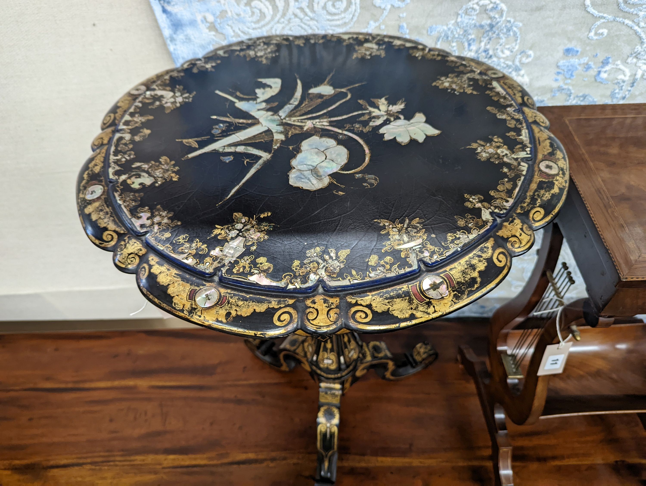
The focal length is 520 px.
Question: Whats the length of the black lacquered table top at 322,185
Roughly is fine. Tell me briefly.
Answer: around 650 millimeters

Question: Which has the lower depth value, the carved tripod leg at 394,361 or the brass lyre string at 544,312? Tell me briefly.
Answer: Pretty sure it's the brass lyre string.

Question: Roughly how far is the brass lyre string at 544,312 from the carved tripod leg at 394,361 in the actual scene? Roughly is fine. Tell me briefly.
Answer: ~325 millimeters

